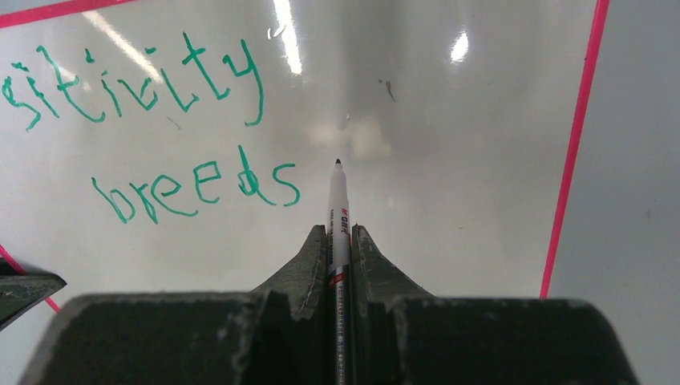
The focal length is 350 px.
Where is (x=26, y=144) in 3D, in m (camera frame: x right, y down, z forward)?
(-0.204, -0.032, 0.220)

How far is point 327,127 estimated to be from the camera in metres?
0.207

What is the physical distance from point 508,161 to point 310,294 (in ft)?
0.597

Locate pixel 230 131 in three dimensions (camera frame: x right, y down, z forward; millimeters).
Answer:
(-69, -38, 211)

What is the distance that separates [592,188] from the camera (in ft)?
0.727

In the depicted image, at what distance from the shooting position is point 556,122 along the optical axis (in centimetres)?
20.0

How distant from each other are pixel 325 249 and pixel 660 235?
0.265 meters

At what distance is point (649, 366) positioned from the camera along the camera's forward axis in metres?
0.316

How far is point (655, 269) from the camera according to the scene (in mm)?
260

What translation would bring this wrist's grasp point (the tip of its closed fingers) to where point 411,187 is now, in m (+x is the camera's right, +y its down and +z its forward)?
(0.046, -0.022, 0.078)

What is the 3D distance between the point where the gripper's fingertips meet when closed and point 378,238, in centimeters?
10.6

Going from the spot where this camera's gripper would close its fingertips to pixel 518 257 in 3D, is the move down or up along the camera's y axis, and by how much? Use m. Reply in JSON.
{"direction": "down", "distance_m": 0.030}

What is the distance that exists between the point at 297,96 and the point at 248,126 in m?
0.036

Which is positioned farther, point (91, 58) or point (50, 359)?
point (91, 58)

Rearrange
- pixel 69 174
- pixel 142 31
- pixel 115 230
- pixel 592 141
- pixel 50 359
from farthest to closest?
pixel 115 230 → pixel 69 174 → pixel 592 141 → pixel 142 31 → pixel 50 359

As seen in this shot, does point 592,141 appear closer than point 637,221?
Yes

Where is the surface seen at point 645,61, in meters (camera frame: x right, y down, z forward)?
(0.160, -0.070, 0.181)

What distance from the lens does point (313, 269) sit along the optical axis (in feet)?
0.305

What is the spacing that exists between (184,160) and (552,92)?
224 mm

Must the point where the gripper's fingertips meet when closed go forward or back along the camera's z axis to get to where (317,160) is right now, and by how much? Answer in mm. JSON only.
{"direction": "forward", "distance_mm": 70}

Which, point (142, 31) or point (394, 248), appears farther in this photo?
point (394, 248)

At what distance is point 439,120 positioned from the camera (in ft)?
0.665

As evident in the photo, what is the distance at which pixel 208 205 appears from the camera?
24.1cm

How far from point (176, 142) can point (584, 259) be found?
0.981 ft

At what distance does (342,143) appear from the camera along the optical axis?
213 mm

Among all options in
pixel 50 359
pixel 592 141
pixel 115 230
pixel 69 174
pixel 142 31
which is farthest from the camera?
pixel 115 230

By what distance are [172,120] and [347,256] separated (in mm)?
160
